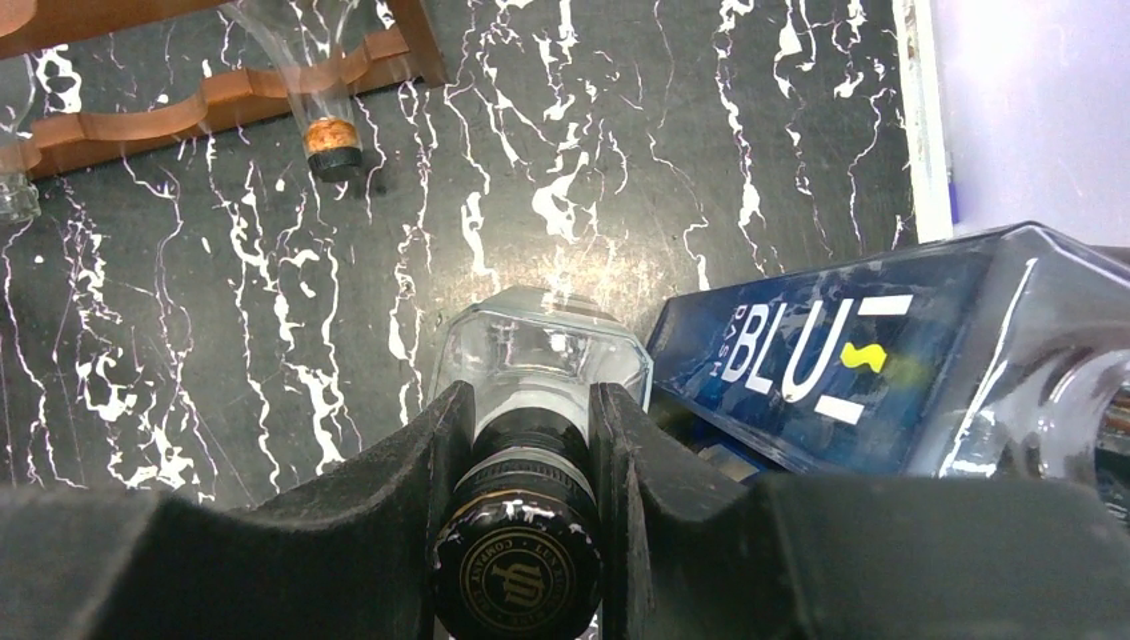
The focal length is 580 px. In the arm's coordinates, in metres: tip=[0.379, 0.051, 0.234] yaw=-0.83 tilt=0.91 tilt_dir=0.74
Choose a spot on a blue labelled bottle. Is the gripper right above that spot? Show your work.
Blue labelled bottle: at (853, 352)
Going straight down, the gripper lands at: (535, 394)
Gap right in the image: about 0.072 m
Gap up in the image: about 0.010 m
Image right, in the arm's axes = (cos(yaw), sin(yaw)) = (cos(-0.83), sin(-0.83)) = (0.675, -0.738)
Image up, in the arm's axes = (-sin(yaw), cos(yaw)) = (0.738, 0.675)
Move = gap right * image right + gap up * image up = 0.072 * (0.675, -0.738) + 0.010 * (0.738, 0.675) = (0.056, -0.046) m
Goal = tip + move = (0.379, 0.051) + (0.056, -0.046) = (0.435, 0.005) m
Length of the move = sqrt(0.056^2 + (-0.046)^2) = 0.072 m
Lined up (within 0.02 m)? 0.072 >= 0.02, so no
